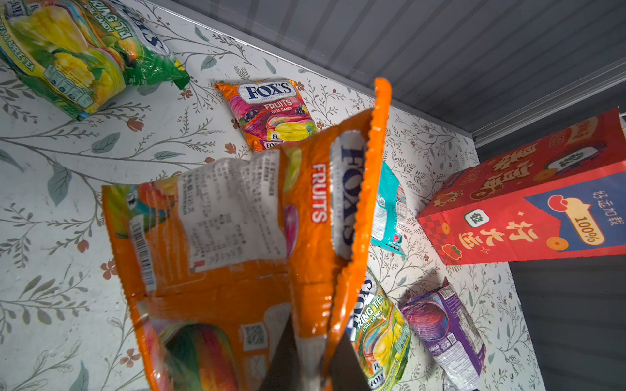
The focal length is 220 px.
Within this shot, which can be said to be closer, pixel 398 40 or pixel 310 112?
pixel 310 112

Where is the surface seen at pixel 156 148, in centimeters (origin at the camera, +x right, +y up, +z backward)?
(-18.5, 5.2, -25.9)

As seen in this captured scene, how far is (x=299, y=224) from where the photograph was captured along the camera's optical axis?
0.071 meters

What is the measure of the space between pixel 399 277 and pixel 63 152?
1.544ft

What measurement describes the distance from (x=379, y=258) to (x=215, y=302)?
325 millimetres

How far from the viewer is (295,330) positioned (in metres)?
0.067

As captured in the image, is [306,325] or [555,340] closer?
[306,325]

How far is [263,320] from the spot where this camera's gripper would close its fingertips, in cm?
2.1

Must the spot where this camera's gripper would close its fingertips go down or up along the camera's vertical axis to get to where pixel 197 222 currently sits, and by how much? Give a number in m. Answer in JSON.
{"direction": "up", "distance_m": 0.039}

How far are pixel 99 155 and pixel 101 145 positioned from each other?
0.43 inches

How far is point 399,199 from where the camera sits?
41.4 centimetres

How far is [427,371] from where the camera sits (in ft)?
1.181

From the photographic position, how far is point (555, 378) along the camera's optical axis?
0.548 meters

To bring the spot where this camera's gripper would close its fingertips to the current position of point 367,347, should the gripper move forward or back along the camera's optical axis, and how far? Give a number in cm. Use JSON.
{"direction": "forward", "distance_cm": 18.9}

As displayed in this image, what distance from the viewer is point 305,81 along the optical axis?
405mm

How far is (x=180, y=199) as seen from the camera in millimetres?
99

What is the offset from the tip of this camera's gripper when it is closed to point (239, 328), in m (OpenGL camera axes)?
(-0.032, -0.004, 0.000)

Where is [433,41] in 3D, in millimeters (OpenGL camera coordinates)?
(236, 282, -428)

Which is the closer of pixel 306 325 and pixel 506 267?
pixel 306 325

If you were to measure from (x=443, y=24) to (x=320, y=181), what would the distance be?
1.627ft

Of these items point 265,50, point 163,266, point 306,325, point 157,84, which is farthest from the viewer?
point 265,50

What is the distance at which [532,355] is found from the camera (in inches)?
20.44

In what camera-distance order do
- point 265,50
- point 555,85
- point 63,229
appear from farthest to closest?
point 555,85 → point 265,50 → point 63,229

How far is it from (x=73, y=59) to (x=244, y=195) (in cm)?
24.9

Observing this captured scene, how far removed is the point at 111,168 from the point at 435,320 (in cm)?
47.8

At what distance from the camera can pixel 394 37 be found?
1.369 ft

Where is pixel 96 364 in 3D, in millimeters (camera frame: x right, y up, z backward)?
(-189, -138, -191)
